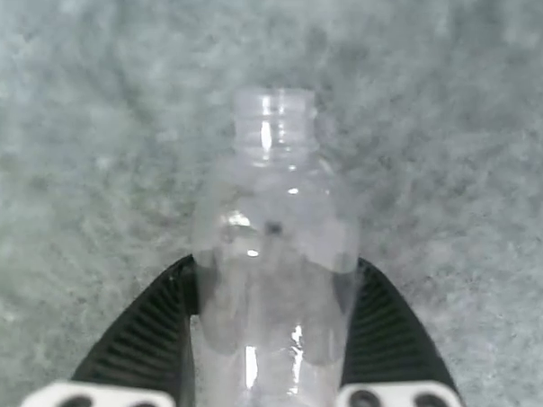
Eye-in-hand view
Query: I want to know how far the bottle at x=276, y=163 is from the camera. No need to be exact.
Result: 110 mm
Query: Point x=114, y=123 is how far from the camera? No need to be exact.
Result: 112 mm
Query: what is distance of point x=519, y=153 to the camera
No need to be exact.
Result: 121 mm
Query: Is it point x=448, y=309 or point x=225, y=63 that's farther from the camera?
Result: Point x=448, y=309
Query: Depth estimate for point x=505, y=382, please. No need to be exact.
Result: 154 mm
